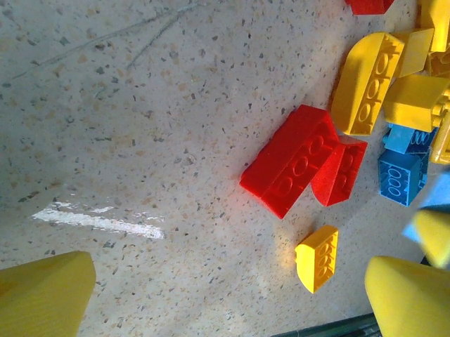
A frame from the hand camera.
The distance separating the small yellow lego @ (316, 253) from the fingertips is 0.15 m.
Before approaching the red lego @ (285, 166), the arm must first move 0.03 m right and 0.00 m up.
Measured along the approach axis, the fingertips are short of the red lego @ (285, 166) by 0.07 m.
